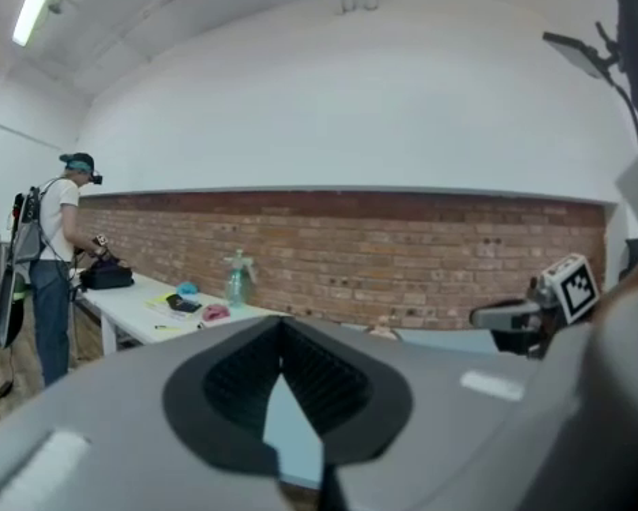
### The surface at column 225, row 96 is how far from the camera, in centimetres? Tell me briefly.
Approximately 95.7 cm.

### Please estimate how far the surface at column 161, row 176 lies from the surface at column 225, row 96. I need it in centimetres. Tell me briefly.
It's about 68.6 cm.

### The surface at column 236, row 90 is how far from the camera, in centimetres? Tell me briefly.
It's 94.6 cm away.

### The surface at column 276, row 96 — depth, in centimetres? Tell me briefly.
I'd say 91.4 cm.

